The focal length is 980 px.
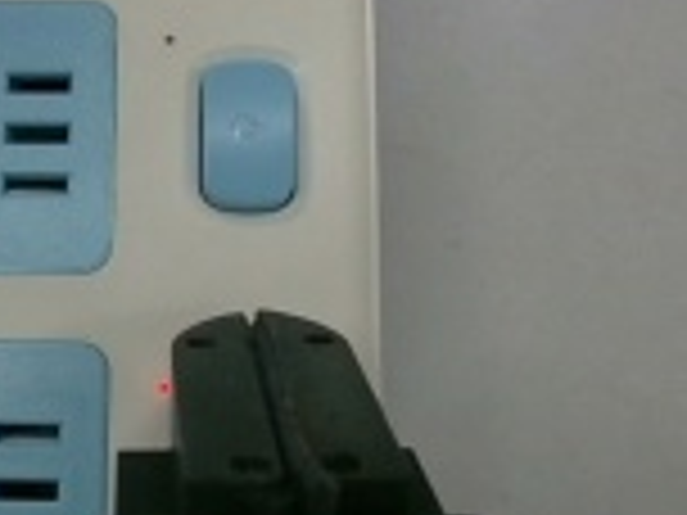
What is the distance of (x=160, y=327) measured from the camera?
0.112 metres

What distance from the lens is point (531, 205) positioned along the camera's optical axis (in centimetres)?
15.3

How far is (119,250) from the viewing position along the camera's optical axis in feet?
0.372

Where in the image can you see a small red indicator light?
(164, 390)

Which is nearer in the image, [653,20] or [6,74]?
[6,74]

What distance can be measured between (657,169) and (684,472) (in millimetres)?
45

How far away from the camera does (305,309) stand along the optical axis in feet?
0.378

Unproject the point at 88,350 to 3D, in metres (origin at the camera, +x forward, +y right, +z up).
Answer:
(0.110, -0.029, -0.011)

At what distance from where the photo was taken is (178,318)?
4.44 inches

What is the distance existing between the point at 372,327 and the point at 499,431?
3.8 centimetres

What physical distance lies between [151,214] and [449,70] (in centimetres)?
6.1

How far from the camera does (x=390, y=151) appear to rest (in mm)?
152

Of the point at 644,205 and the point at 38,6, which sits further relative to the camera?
the point at 644,205

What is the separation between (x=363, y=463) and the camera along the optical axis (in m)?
0.078

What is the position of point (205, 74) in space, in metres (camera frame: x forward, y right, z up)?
(0.119, -0.017, 0.022)

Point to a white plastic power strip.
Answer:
(88, 128)

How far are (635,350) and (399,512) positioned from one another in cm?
8.2

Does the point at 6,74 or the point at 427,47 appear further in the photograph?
the point at 427,47

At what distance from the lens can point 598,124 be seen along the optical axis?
0.158m
